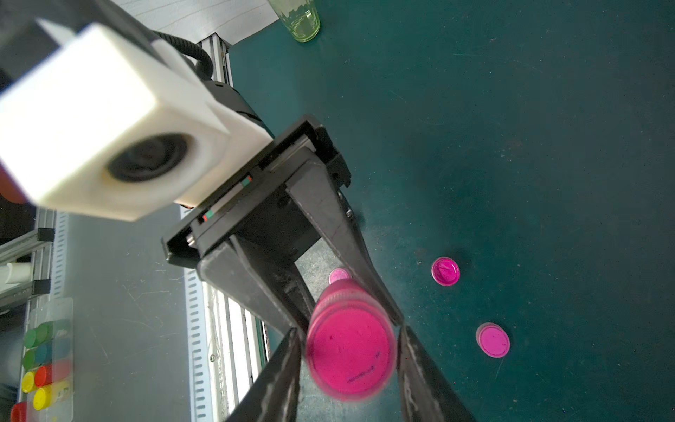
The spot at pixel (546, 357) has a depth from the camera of 27.4 cm.
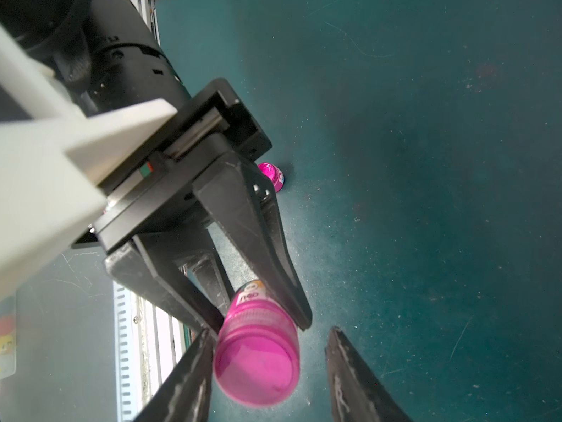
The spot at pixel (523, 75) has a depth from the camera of 26.3 cm.
